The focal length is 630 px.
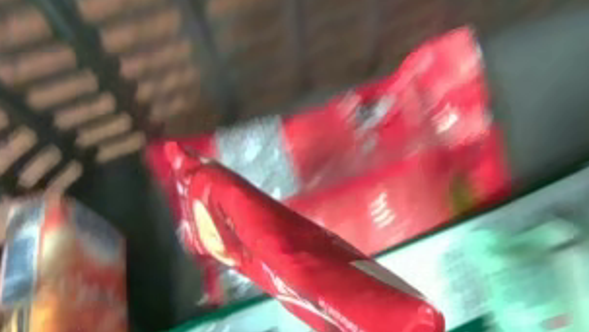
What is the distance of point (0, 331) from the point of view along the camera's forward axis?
24.7cm

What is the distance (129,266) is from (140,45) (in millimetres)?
125

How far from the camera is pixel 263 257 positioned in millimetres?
89

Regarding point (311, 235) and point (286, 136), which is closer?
point (311, 235)

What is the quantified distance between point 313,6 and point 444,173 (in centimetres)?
11.1

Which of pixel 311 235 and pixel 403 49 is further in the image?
pixel 403 49

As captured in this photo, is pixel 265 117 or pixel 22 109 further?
pixel 265 117

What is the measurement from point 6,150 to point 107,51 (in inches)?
2.53

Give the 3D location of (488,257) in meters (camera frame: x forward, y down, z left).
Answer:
(0.281, 0.042, -0.089)

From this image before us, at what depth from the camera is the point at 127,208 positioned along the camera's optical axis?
1.048ft

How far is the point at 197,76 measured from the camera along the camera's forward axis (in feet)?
0.876

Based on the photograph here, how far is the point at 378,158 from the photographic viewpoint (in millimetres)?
296

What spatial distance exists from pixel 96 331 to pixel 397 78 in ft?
0.574

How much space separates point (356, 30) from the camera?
0.882ft

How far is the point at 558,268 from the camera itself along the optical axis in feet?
0.900

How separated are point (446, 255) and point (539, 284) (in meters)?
0.044

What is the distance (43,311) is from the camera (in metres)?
0.245

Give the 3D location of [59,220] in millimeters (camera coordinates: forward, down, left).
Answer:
(265, 21, 91)

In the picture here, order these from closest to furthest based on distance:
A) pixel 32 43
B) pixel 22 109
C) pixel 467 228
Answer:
pixel 32 43, pixel 22 109, pixel 467 228

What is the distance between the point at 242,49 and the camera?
0.841 feet

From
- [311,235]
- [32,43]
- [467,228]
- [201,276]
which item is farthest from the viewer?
[201,276]

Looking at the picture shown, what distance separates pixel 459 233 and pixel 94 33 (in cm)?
17.5

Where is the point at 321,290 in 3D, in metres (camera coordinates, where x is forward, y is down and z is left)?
(0.080, 0.016, -0.004)
